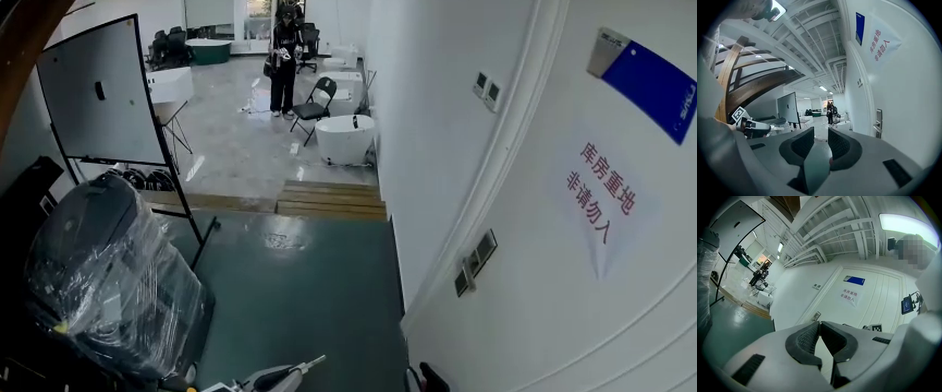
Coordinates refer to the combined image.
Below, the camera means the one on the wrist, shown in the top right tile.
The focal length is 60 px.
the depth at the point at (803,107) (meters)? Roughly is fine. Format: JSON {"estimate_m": 5.3}
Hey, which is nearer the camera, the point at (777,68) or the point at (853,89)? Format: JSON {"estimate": "point at (853,89)"}
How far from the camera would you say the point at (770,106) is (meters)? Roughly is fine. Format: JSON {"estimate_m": 1.8}
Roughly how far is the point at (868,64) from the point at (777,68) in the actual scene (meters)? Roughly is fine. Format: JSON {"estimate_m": 3.3}
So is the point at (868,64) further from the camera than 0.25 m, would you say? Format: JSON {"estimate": true}
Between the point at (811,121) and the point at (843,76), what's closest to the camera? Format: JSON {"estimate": "point at (843,76)"}
